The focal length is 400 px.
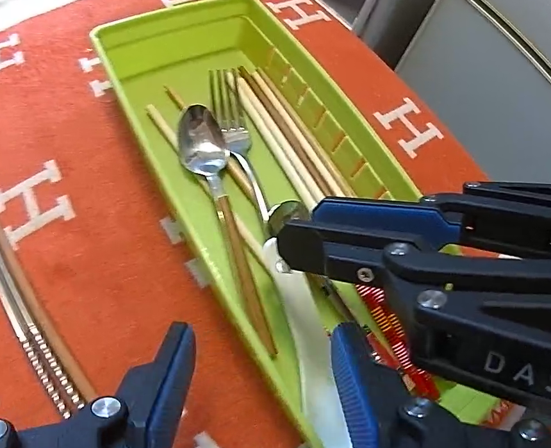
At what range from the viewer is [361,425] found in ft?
0.253

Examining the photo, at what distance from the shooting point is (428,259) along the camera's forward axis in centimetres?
10.3

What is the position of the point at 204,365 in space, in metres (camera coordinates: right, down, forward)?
(-0.035, 0.071, 0.186)

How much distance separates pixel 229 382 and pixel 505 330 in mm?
147

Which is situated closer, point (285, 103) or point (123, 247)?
point (123, 247)

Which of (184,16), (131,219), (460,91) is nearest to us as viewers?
(131,219)

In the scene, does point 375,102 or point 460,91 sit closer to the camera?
point 375,102

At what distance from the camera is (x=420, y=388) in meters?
0.196

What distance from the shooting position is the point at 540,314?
72 mm

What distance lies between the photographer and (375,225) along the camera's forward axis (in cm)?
15.0

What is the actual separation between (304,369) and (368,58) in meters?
0.264

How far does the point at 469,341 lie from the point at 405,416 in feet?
0.069

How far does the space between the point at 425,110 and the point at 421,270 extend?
24.8 cm

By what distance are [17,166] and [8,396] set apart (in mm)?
138

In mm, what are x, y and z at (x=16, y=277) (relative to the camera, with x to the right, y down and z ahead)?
(-139, 29, 178)

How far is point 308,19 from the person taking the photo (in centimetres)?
32.6

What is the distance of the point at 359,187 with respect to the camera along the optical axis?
0.237 m

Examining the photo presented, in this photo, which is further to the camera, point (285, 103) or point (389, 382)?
point (285, 103)

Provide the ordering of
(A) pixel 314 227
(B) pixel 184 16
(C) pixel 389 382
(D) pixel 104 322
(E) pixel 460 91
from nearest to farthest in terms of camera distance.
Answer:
(C) pixel 389 382
(A) pixel 314 227
(D) pixel 104 322
(B) pixel 184 16
(E) pixel 460 91

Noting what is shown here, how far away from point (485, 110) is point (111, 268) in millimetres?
612

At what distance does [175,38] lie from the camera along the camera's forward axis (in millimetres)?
246

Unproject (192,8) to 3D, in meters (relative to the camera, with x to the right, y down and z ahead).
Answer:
(-0.055, -0.147, 0.235)

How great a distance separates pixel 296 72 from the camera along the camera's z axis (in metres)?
0.245
